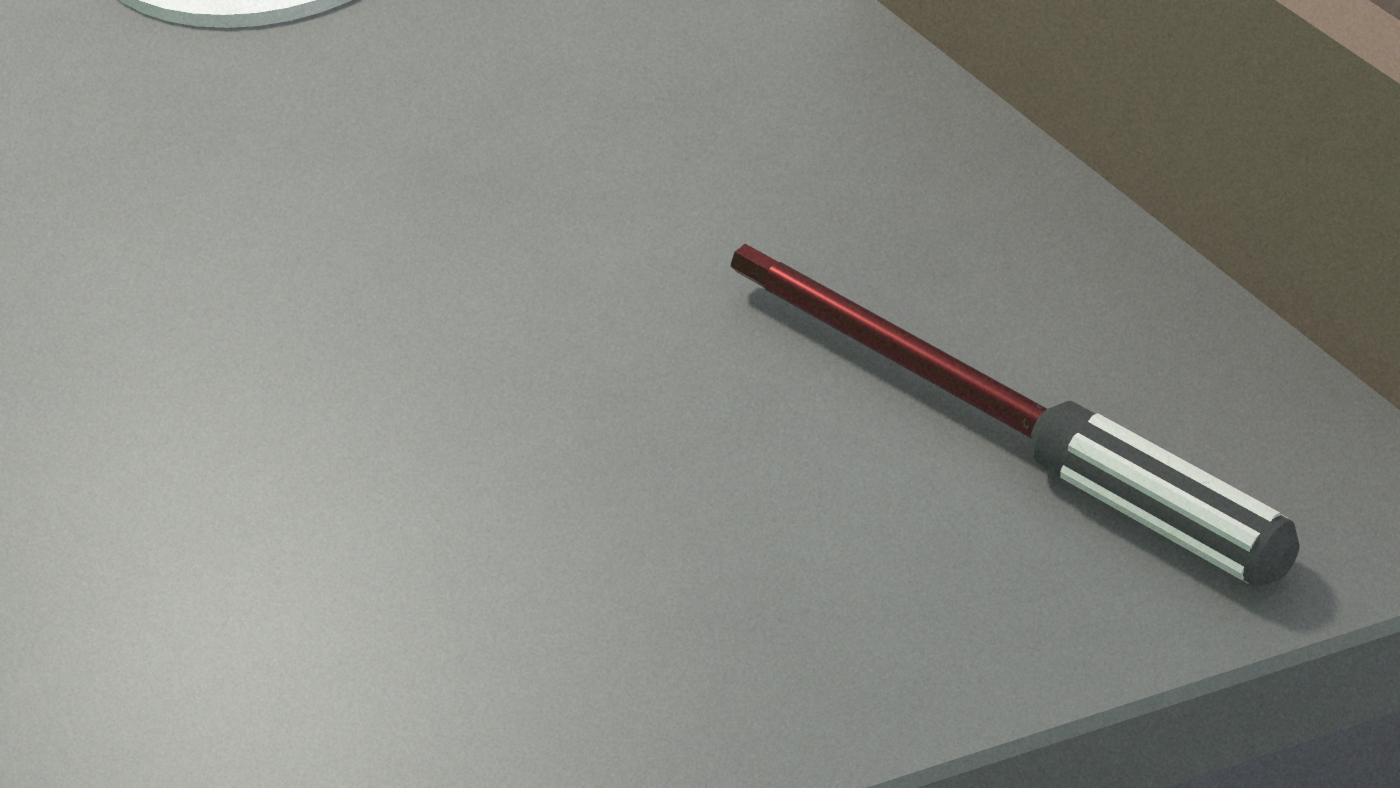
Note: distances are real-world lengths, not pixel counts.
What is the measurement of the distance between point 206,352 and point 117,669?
0.087 meters

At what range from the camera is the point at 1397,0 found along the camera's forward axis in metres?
0.555

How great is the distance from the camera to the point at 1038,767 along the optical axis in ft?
1.513

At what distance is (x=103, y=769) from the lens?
465mm

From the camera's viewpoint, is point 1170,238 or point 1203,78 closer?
point 1203,78

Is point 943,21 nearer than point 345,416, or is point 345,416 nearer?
point 345,416

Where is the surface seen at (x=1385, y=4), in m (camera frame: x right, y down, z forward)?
(0.152, -0.086, 0.557)

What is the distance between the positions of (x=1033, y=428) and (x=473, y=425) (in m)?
0.116

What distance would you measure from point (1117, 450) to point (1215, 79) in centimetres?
8.3

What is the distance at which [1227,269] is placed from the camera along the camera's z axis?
0.538m

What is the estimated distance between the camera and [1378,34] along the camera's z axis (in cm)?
47.4

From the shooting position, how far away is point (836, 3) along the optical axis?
61.6cm

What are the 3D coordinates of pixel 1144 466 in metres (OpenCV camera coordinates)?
(0.085, 0.014, 0.482)

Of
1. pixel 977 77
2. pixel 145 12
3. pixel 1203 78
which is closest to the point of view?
pixel 1203 78

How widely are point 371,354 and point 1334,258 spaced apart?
202 millimetres

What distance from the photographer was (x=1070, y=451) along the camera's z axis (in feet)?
1.605

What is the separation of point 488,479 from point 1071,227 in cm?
14.2

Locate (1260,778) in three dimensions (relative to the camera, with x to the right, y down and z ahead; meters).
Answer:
(0.271, 0.186, 1.213)

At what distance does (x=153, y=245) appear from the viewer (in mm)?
569

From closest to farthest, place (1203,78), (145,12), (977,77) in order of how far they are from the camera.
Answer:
(1203,78), (977,77), (145,12)

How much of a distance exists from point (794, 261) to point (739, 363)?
0.110 ft

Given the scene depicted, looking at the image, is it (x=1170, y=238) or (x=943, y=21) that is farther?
(x=943, y=21)

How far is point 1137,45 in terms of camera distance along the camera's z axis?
53.0 cm
